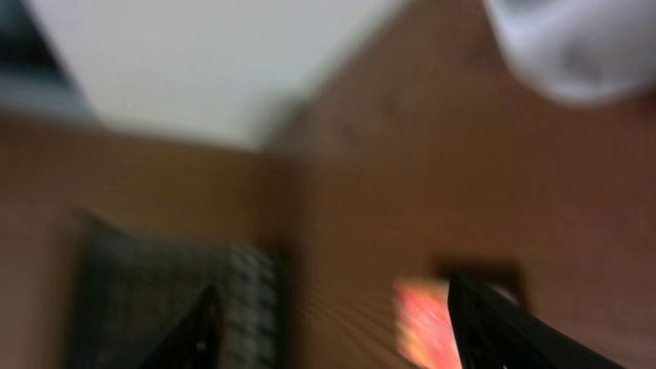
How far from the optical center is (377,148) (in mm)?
325

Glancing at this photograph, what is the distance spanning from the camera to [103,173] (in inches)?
27.55

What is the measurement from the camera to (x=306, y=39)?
38.0 centimetres

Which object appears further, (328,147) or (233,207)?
(233,207)

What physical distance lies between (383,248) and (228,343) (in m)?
0.252

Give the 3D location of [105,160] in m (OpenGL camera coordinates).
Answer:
(-0.469, 0.048, -0.704)

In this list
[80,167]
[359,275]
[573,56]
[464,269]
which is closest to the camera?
[573,56]

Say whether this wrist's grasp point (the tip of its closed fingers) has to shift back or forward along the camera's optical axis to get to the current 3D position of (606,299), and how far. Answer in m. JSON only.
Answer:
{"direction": "forward", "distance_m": 0.056}

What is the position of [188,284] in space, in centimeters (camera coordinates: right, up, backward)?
(-17.0, -12.6, -41.2)

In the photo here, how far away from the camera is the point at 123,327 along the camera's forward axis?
36.2cm

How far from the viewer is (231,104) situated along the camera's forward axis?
1.960ft

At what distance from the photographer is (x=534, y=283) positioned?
0.179 meters

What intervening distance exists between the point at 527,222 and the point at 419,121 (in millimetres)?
120

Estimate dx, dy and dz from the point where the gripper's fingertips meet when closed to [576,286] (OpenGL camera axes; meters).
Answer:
(0.123, -0.016, -0.067)

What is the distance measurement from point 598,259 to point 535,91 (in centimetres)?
9.5

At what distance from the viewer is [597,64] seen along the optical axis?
0.156 meters

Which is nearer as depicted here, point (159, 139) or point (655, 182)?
point (655, 182)

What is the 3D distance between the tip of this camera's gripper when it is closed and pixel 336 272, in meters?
0.287

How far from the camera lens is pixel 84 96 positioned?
60.9 centimetres

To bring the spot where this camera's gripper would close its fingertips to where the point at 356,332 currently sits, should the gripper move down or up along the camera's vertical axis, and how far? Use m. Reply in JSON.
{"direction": "down", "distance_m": 0.113}

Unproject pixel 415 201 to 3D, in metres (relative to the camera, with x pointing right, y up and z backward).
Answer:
(0.073, -0.015, -0.269)

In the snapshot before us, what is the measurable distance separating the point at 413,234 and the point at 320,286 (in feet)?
0.584

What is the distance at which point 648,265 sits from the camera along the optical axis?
0.455ft

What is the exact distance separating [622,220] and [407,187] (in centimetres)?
14.8

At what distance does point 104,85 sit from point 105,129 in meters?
0.189

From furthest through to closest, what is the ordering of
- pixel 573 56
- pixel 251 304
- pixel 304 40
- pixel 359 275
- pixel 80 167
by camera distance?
pixel 80 167 → pixel 251 304 → pixel 304 40 → pixel 359 275 → pixel 573 56
